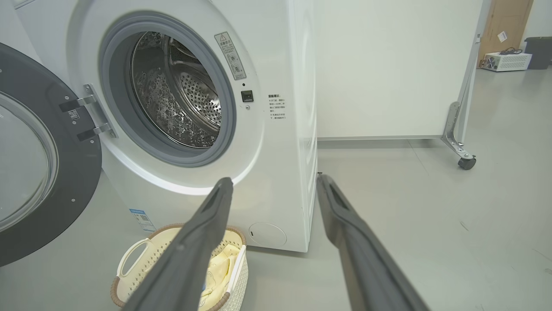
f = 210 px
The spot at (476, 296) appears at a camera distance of 45.3 cm.
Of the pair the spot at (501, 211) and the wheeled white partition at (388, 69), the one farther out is the wheeled white partition at (388, 69).
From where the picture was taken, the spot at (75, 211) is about 49.5 cm away.
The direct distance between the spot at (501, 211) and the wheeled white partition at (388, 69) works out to 63.4 cm.
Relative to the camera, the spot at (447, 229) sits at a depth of 61.8 cm.
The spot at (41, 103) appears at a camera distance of 41.1 cm.
